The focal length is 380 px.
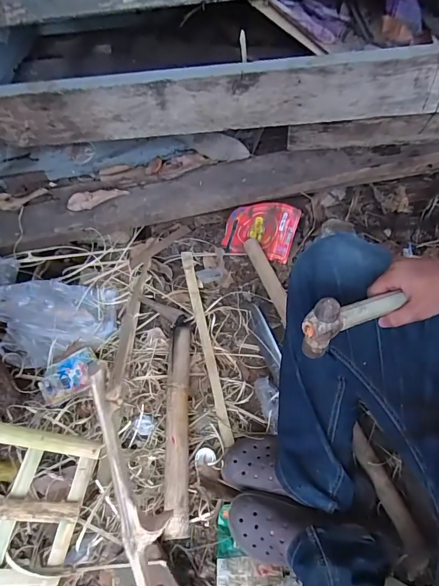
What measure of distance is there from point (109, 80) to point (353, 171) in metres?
0.568

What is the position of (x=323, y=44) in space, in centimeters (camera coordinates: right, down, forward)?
(22.3, -50.6, 86.2)

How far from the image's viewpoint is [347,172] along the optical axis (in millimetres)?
949

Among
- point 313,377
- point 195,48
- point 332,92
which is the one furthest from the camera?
point 195,48

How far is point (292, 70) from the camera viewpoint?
2.478 feet

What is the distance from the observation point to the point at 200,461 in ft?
2.364

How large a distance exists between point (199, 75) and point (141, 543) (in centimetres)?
78.1

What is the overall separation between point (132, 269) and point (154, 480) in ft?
1.648

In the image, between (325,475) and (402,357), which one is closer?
(402,357)

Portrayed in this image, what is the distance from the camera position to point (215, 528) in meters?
0.661

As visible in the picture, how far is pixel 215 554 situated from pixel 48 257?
77.7 cm

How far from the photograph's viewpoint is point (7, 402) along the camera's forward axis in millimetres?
743

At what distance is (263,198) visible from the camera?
0.968m

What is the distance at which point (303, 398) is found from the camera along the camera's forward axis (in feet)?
1.937

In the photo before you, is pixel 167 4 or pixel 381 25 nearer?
pixel 167 4

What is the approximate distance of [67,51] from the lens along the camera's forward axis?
1204 mm

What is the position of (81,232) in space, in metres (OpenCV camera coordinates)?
(-0.326, -0.131, 0.958)

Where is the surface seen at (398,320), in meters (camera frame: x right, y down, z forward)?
(0.218, 0.039, 0.455)

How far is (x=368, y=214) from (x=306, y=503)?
73.5cm

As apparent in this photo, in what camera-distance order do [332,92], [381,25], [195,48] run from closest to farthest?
1. [332,92]
2. [381,25]
3. [195,48]

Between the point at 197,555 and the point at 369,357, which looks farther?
the point at 197,555

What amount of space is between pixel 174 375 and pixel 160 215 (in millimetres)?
392

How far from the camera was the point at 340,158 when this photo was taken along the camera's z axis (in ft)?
3.172
